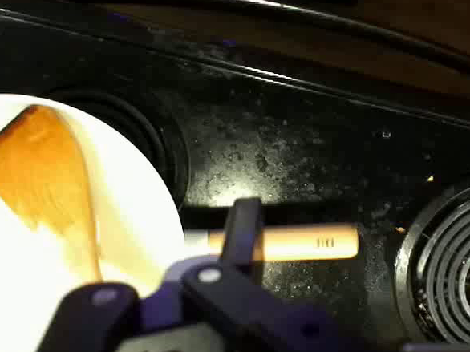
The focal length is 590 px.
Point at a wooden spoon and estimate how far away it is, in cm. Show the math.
Location: (33, 160)
Opposite edges: (26, 224), (86, 174)
Size in pixels = √((86 − 26)² + (224 − 174)²) = 78 px
True size ≈ 7.1 cm
Depth = focal length × true size ÷ size in pixels = 590 × 7.1 ÷ 78 = 53.7 cm
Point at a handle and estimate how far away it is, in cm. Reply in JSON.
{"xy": [310, 240], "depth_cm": 55.4}
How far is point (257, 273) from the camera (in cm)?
13.3
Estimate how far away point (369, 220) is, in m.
0.614
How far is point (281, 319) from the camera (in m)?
0.094
